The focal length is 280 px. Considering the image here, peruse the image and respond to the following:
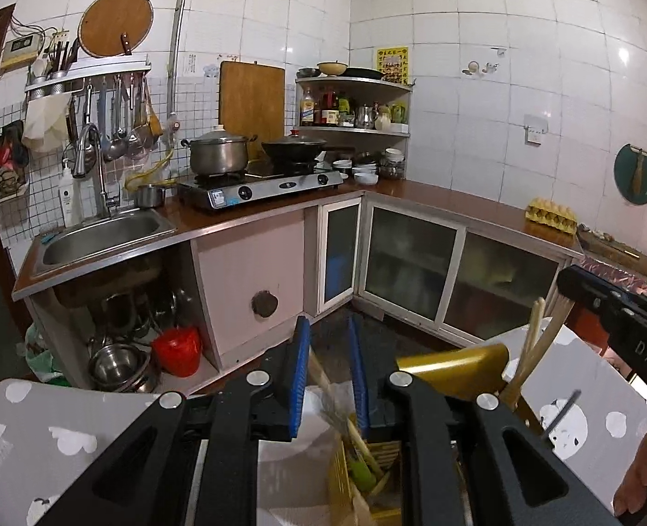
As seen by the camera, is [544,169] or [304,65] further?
[304,65]

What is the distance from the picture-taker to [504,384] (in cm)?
17.8

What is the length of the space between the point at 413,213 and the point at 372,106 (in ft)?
2.894

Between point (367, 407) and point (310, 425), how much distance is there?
0.247 meters

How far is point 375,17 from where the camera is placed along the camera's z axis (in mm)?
1482

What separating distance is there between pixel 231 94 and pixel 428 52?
4.149ft

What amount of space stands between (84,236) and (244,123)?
100.7 cm

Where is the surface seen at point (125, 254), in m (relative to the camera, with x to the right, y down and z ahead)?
(-0.548, -0.020, 0.651)

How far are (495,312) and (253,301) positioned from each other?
1114mm

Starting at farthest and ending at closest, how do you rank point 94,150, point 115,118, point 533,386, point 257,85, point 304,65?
1. point 304,65
2. point 257,85
3. point 115,118
4. point 94,150
5. point 533,386

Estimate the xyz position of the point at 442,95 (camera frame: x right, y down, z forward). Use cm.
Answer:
(74.5, -104.4, 144.9)

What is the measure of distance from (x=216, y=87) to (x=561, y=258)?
1769mm

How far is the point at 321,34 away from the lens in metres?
1.501

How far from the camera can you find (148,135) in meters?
0.984

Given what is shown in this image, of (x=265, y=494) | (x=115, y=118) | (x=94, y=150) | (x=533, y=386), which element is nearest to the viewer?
(x=265, y=494)

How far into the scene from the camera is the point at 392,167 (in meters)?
1.742

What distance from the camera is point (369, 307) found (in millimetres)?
1655

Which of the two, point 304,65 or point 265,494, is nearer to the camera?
point 265,494

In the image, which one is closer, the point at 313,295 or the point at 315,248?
the point at 315,248

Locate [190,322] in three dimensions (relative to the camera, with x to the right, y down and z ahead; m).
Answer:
(-0.557, 0.252, 1.088)

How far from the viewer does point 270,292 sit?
4.090 ft

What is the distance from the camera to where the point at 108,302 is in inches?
39.84

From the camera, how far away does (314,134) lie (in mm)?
1727
